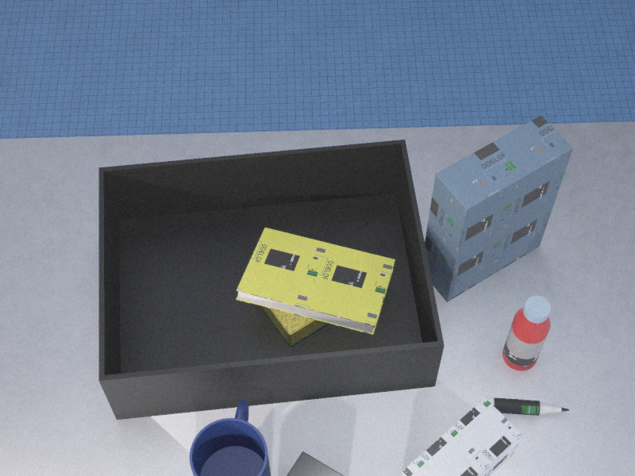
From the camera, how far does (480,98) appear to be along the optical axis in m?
2.393

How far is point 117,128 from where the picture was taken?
235.4 centimetres

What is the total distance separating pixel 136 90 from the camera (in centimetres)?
241.2

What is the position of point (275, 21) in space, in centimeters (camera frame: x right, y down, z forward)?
(-10.0, -52.2, 252.1)

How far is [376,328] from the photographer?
1.361 metres

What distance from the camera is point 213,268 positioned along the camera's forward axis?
140.9 cm

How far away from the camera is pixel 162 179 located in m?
1.380

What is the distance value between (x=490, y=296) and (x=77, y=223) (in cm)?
57.3

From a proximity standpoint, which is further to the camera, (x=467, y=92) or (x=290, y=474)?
(x=467, y=92)

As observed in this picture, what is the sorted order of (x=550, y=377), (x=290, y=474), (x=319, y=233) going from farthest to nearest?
1. (x=319, y=233)
2. (x=550, y=377)
3. (x=290, y=474)

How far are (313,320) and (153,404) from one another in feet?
0.734

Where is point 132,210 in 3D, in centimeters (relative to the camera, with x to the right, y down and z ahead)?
(-25.3, -3.8, 143.5)

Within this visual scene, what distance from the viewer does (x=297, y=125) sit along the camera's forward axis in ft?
7.730

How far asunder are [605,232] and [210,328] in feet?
1.819

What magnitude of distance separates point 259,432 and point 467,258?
0.340 meters

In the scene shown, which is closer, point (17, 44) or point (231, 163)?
point (231, 163)

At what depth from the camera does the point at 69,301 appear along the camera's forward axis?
1.388 metres
